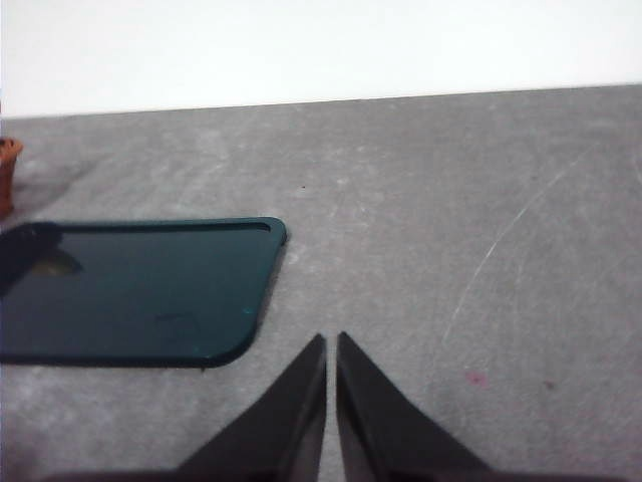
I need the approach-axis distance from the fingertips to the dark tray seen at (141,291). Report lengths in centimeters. 19.5cm
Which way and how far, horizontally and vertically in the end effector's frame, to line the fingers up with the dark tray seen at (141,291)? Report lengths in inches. left: 5.5in / down: 3.4in
